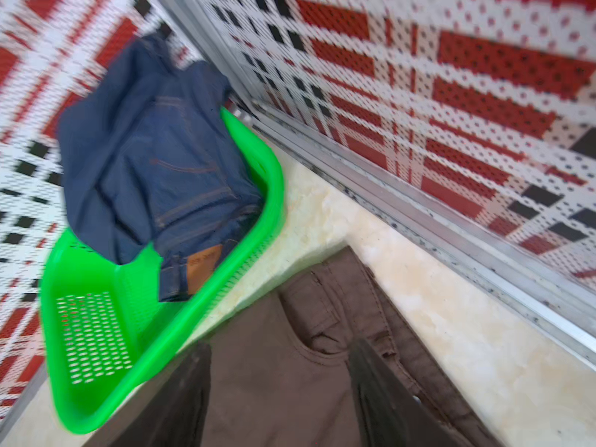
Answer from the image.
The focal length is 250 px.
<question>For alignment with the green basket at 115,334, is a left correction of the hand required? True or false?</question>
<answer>true</answer>
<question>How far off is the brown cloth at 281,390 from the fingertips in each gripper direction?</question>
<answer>right by 3 millimeters, down by 200 millimeters, forward by 111 millimeters</answer>
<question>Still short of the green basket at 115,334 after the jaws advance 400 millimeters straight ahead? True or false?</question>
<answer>false</answer>
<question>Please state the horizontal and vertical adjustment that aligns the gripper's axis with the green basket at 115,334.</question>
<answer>left by 252 millimeters, down by 232 millimeters</answer>
